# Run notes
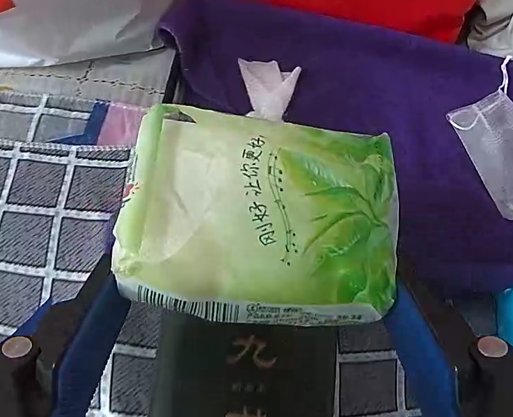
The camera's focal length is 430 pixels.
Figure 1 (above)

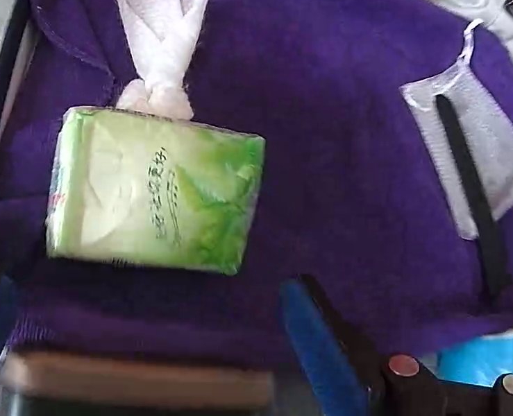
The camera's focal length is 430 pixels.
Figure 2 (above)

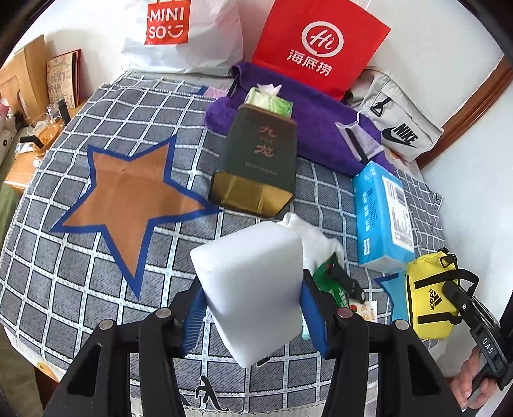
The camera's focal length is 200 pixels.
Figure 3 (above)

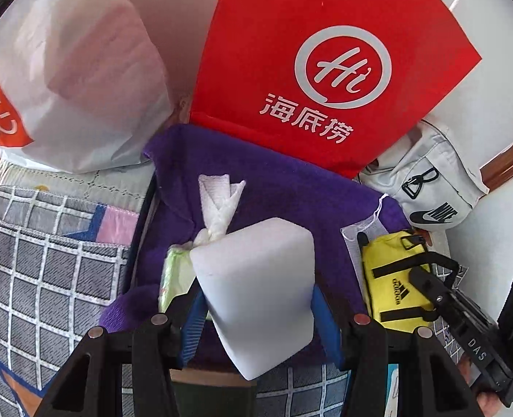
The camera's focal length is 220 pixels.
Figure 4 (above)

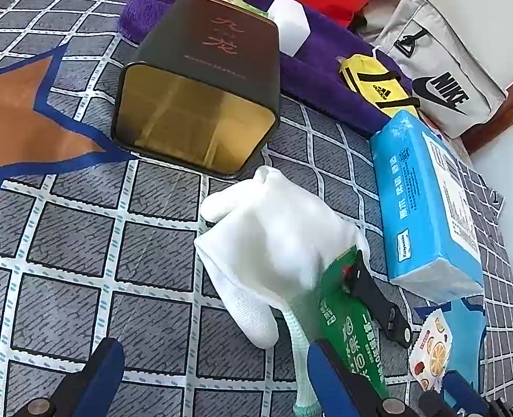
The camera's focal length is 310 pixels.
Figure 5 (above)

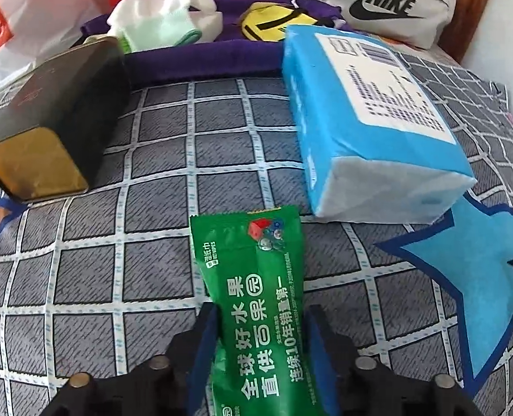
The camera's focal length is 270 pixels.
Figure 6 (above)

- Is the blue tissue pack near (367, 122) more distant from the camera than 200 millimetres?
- no
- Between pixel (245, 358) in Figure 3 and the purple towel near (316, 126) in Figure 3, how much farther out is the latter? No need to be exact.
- about 266 millimetres
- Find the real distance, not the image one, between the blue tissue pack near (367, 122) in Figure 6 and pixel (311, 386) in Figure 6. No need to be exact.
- about 120 millimetres
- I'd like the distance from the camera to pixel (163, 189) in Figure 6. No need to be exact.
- about 156 millimetres
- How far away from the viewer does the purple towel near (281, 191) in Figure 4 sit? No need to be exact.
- about 257 millimetres
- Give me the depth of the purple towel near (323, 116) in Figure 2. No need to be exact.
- about 224 millimetres
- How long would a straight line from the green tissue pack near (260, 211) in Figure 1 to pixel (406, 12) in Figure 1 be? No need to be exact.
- about 291 millimetres
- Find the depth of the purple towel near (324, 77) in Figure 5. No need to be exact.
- about 258 millimetres
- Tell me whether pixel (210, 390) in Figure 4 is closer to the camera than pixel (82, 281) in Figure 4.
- yes
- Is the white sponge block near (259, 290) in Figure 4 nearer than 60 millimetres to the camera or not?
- no
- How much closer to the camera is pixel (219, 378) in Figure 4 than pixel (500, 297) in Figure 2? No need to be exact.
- 135 millimetres
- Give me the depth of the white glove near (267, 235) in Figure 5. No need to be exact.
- about 156 millimetres
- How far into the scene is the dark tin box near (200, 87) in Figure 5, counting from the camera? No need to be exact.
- about 136 millimetres
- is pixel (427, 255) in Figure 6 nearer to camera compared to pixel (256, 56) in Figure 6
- yes
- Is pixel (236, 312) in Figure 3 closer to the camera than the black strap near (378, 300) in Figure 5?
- yes
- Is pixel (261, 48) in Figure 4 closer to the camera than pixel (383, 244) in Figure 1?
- no
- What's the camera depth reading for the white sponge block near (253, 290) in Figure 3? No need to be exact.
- about 87 millimetres
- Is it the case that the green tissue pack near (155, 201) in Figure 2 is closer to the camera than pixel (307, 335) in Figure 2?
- no
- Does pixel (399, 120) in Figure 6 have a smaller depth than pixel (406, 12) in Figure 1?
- yes
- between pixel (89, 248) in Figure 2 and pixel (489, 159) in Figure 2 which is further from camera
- pixel (489, 159) in Figure 2
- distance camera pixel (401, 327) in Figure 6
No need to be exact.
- about 115 millimetres
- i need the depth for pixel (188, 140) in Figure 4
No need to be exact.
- about 213 millimetres
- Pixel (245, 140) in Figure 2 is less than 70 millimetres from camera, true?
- no
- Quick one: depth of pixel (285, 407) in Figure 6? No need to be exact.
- about 91 millimetres
